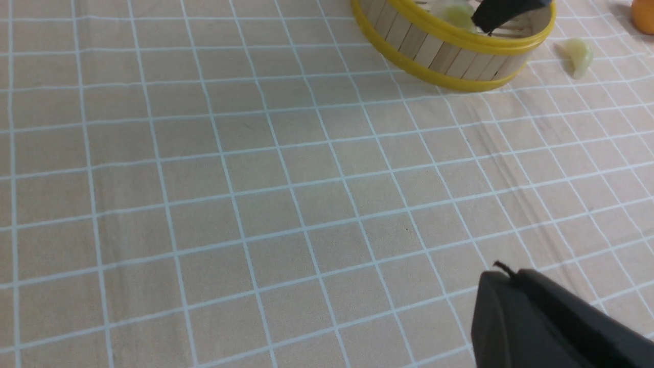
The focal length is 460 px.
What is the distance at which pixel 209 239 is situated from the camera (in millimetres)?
343

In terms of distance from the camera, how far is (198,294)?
1.047 ft

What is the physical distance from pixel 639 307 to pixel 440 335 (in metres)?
0.216

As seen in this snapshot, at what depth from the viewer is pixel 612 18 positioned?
0.745 m

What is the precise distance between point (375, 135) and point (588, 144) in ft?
0.906

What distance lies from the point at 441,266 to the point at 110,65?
334 mm

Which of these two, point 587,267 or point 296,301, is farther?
point 587,267

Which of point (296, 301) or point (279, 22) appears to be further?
point (279, 22)

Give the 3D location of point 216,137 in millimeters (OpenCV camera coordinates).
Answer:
(-97, -45, 394)

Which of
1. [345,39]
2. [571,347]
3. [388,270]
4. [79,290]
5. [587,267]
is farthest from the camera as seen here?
[345,39]

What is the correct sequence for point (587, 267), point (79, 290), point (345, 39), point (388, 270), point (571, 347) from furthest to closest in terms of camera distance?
1. point (345, 39)
2. point (587, 267)
3. point (388, 270)
4. point (79, 290)
5. point (571, 347)

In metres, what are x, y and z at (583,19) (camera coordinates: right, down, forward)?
(0.386, -0.261, 0.709)

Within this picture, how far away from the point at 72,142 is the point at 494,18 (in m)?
0.386

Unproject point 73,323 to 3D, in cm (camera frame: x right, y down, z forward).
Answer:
(-16.0, 8.3, 28.9)

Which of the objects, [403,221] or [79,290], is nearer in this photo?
[79,290]

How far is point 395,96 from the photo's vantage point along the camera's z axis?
0.488m

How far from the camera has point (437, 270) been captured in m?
0.387

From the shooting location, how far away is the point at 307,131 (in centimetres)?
42.7

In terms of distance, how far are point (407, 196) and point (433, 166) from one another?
50 millimetres

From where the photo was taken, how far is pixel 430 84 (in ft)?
1.686

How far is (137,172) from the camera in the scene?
35.6cm

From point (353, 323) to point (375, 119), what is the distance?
0.209 metres

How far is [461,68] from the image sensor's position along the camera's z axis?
19.02 inches
